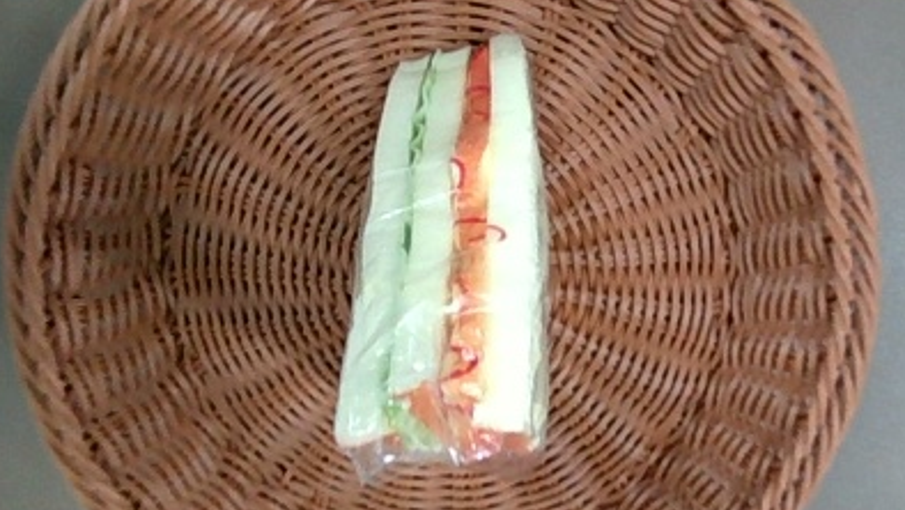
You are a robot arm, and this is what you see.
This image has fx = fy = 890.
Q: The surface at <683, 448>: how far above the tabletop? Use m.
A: Its height is 0.019 meters.
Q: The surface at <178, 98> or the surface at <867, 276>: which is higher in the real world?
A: The surface at <867, 276> is higher.
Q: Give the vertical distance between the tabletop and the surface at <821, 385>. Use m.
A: Its height is 0.061 meters.
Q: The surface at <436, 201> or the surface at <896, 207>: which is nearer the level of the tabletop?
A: It's the surface at <896, 207>.
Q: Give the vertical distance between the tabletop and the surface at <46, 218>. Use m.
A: Its height is 0.053 meters.
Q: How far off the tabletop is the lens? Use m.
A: It's 0.349 meters up.
